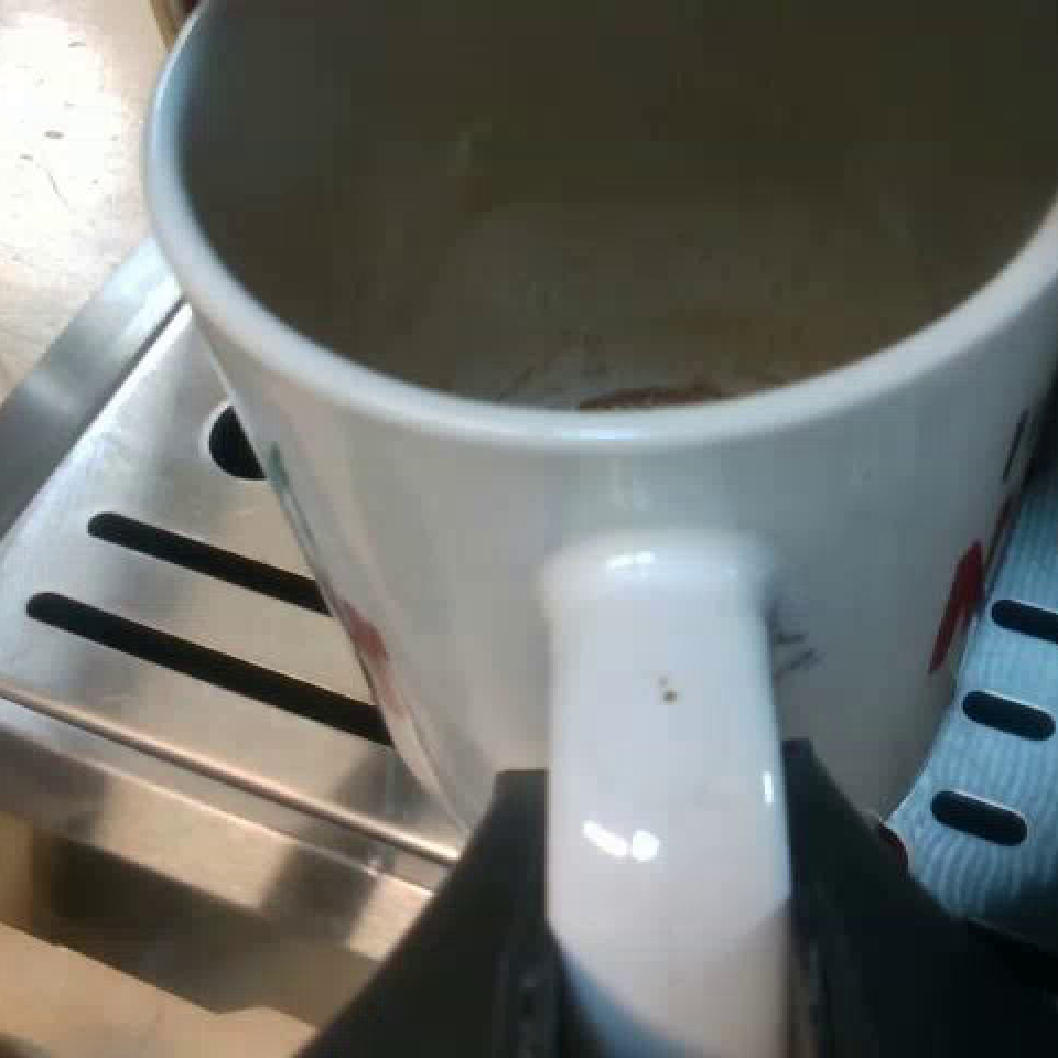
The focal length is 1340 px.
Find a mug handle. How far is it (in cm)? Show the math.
Position in the image: (668, 843)
Endpoints: (549, 797), (781, 793)
Apparent span = sqrt((781 - 549)**2 + (797 - 793)**2) = 232 px
Real span ~ 1.6 cm
Depth = focal length * real span / apparent span = 1340 * 1.6 / 232 = 9.2 cm
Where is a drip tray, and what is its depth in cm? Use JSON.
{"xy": [150, 710], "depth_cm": 19.2}
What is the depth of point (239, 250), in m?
0.122
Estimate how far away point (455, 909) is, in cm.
8.2
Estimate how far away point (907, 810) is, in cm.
17.9
